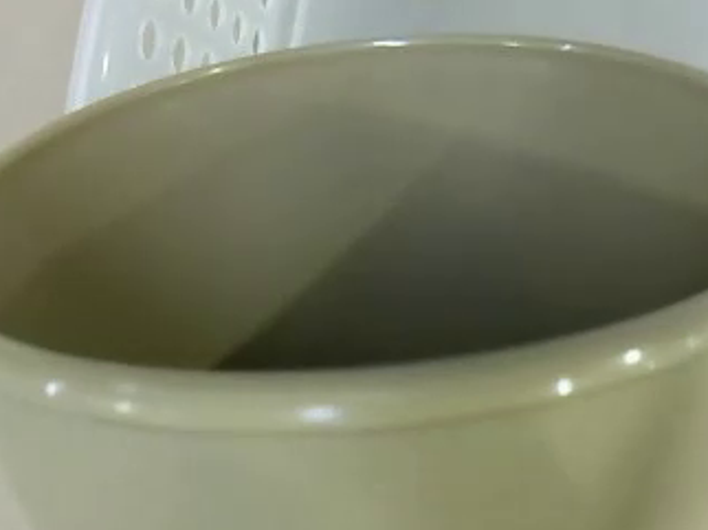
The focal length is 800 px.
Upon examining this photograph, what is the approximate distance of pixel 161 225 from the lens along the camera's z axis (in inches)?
4.54

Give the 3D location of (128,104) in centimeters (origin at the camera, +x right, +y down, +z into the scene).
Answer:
(-3.2, -2.3, 11.0)

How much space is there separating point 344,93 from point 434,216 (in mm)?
24

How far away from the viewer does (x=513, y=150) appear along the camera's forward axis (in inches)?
4.63

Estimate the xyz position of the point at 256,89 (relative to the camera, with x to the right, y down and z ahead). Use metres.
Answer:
(-0.015, -0.027, 0.119)

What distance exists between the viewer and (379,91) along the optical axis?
121 mm

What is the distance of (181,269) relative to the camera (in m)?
0.118

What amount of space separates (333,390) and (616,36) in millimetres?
164

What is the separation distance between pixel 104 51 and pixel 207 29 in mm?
38

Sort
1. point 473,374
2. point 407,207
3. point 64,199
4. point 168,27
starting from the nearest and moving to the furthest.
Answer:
1. point 473,374
2. point 64,199
3. point 407,207
4. point 168,27

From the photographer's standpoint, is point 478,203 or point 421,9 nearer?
point 478,203

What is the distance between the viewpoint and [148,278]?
115mm

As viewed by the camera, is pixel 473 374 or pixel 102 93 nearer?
pixel 473 374

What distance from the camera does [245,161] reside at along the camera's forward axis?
12.0 cm

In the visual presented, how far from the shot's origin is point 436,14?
193 millimetres

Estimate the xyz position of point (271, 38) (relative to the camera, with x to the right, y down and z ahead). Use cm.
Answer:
(-2.1, -5.7, 19.5)

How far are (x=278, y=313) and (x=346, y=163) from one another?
2.6cm

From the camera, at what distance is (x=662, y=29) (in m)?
0.183

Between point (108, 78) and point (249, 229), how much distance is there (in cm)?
3.9

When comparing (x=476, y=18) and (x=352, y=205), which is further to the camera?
(x=476, y=18)

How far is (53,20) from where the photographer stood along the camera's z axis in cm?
21.2

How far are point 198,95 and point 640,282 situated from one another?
69mm

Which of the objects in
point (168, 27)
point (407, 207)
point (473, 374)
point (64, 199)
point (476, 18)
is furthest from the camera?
point (476, 18)
